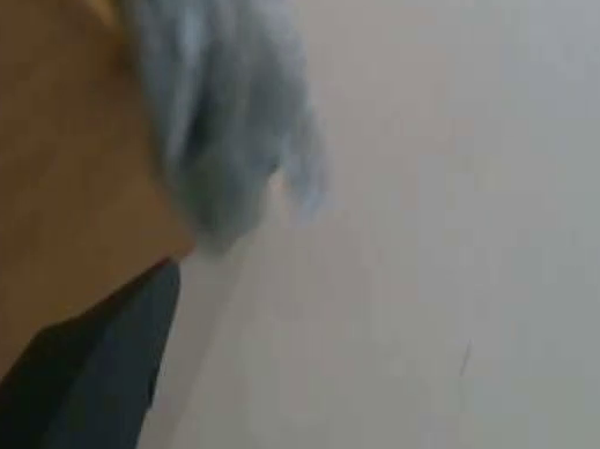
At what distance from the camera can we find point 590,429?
1.336 ft

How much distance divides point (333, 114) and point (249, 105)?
0.829ft

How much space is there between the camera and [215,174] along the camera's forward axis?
27.2 centimetres

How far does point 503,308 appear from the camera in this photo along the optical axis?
44.0cm

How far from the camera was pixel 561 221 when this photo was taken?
438 mm

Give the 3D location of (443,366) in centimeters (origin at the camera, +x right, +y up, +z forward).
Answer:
(11.6, -8.6, 44.6)

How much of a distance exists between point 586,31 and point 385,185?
20.0cm

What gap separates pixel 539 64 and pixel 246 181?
0.314m

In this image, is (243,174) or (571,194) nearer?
(243,174)

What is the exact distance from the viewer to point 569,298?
0.427 metres

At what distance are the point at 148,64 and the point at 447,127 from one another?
283mm

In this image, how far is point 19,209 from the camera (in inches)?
14.65

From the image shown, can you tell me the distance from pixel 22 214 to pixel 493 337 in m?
0.343

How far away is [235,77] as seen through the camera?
0.872 feet

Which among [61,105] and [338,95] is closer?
[61,105]

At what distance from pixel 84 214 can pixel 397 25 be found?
0.943ft

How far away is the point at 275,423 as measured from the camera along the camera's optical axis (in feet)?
1.568

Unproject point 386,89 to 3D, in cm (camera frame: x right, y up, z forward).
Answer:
(7.8, 9.1, 49.9)

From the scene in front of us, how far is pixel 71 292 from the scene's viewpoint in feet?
1.598

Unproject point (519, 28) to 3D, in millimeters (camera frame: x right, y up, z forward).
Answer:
(193, 130, 474)

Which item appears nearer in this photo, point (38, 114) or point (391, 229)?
point (38, 114)
